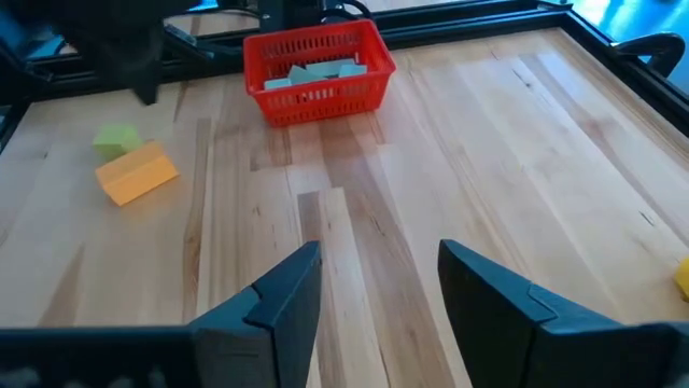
Find the distance between the surface at (530, 354) and the camera. [cm] Answer in a sentence.
Answer:
It's about 6.1 cm away.
Along the viewing direction, how far away is the surface at (559, 21) in cm? Answer in a sentence.
Answer:
I'd say 50.1 cm.
How much further from the lens than the surface at (81, 233) is the red bin at (318, 70) in cm? Answer in a sentence.
Answer:
It's 11.9 cm farther away.
